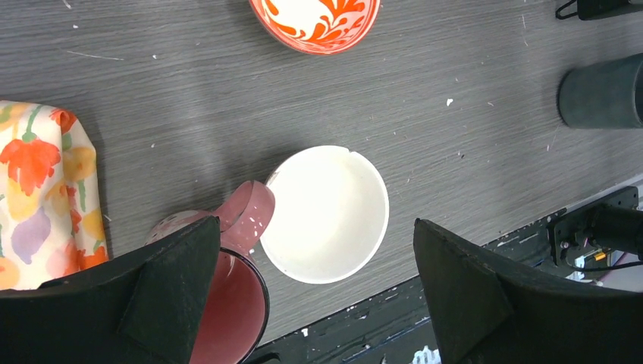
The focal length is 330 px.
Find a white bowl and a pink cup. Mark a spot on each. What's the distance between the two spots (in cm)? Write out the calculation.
White bowl: at (322, 236), depth ≈ 31.3 cm
Pink cup: at (237, 305), depth ≈ 23.3 cm
Gap in the image plane ≈ 7.1 cm
Depth gap = 31.3 - 23.3 = 8.0 cm
Total distance = √(gap in the image plane² + depth gap²) = √(7.1² + 8.0²) = 10.7 cm
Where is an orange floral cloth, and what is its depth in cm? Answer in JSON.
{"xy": [52, 233], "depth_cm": 22.1}
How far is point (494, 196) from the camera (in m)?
0.421
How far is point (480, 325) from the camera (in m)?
0.087
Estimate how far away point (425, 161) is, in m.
0.376
